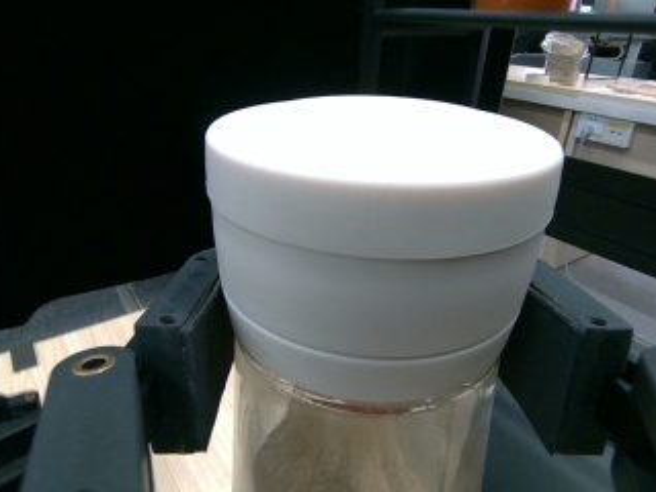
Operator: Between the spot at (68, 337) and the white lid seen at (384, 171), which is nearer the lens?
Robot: The white lid seen at (384, 171) is closer.
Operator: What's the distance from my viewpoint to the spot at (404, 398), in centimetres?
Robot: About 6.8 centimetres from the camera.
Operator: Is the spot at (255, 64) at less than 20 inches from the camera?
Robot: no
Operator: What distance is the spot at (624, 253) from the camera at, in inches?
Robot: I'd estimate 11.8 inches.
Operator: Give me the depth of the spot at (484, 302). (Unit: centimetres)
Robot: Its depth is about 6.4 centimetres.
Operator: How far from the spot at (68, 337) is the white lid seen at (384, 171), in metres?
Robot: It comes to 0.527 metres.
